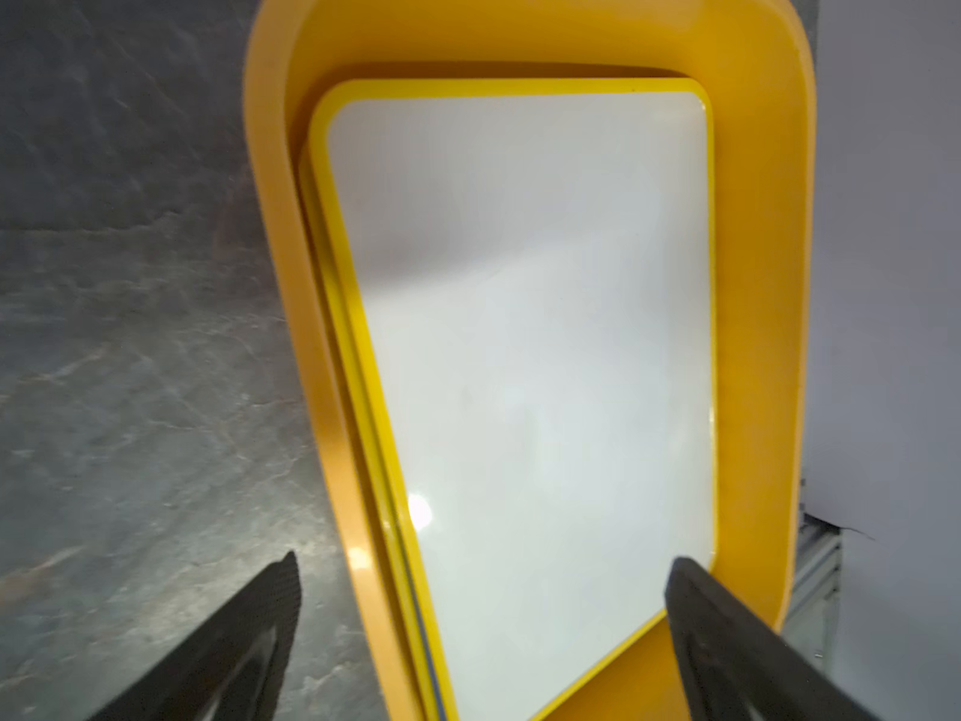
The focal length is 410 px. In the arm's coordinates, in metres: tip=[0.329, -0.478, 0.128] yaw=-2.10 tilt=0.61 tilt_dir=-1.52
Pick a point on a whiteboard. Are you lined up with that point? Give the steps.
Whiteboard: at (524, 208)
Spot straight below the gripper: (382, 476)
Gap right in the image ≈ 0.059 m
Gap up in the image ≈ 0.093 m
Image right, in the arm's axes = (cos(yaw), sin(yaw)) = (cos(-2.10), sin(-2.10)) = (-0.505, -0.863)
Image up, in the arm's axes = (-sin(yaw), cos(yaw)) = (0.863, -0.505)
Move = gap right × image right + gap up × image up = 0.059 × (-0.505, -0.863) + 0.093 × (0.863, -0.505) = (0.050, -0.098) m
Goal = tip + move = (0.329, -0.478) + (0.050, -0.098) = (0.379, -0.576) m
Length of the move = √(0.050² + (-0.098)²) = 0.110 m
Lined up (within 0.02 m)? 0.110 ≥ 0.02, so no
